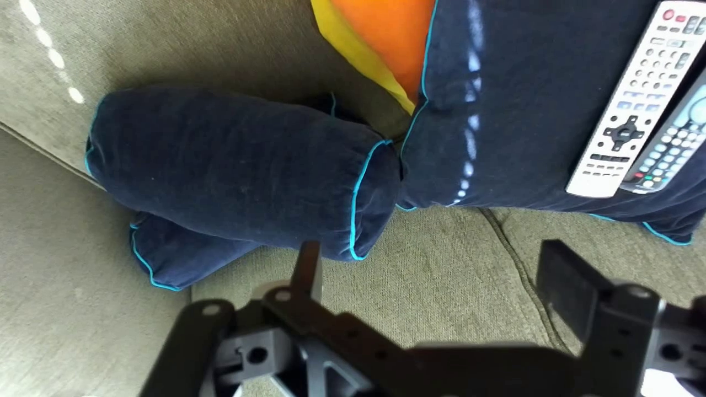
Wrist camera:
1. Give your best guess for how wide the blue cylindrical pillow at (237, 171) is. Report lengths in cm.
17.6 cm
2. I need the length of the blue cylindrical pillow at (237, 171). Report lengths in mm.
407 mm
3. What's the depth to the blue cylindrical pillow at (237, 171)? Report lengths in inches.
18.1 in
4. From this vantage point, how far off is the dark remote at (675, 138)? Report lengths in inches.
15.3 in
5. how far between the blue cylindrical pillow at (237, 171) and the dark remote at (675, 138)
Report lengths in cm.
44.7 cm
